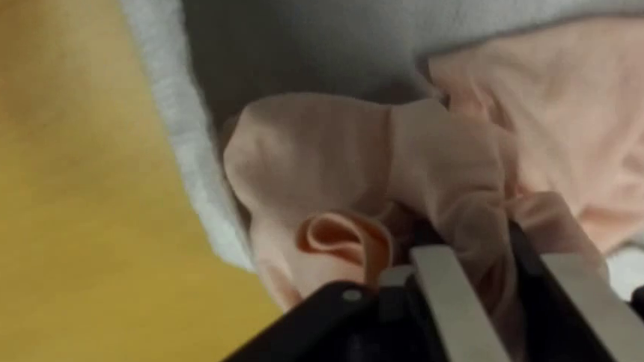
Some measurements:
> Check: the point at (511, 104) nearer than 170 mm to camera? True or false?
false
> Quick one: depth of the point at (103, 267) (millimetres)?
417 mm
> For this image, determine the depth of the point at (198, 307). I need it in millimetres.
434 mm
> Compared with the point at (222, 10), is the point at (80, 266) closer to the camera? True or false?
false
